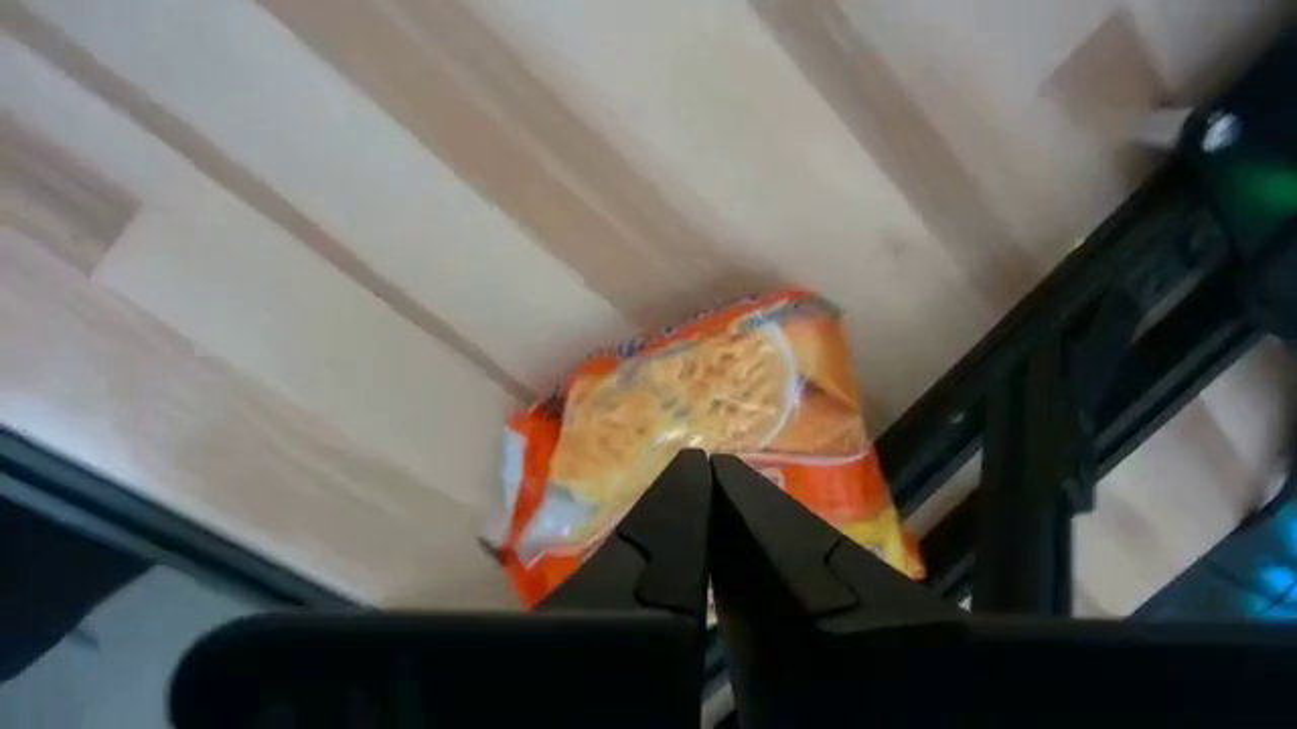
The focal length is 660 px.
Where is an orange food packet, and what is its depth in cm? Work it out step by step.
Location: (732, 383)
Endpoints: (506, 458), (866, 433)
Apparent size = √((866 - 506)² + (458 - 433)²) = 361 px
Physical size ≈ 11.1 cm
Depth = focal length · physical size / apparent size = 660 · 11.1 / 361 = 20.3 cm
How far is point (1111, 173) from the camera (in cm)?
22.4
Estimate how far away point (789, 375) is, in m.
0.191
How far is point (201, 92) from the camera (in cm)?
16.7
